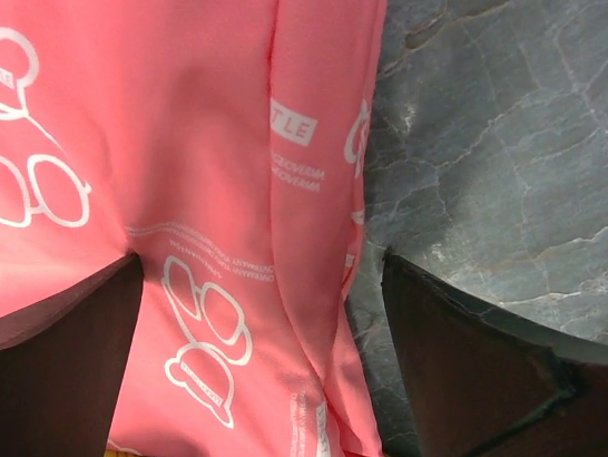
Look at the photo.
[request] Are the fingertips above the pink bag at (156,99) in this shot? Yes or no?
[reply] no
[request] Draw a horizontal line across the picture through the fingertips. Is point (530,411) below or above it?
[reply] below
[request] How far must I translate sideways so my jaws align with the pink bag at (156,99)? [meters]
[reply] 0.03 m left
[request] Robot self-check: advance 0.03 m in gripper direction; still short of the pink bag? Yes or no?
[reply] no
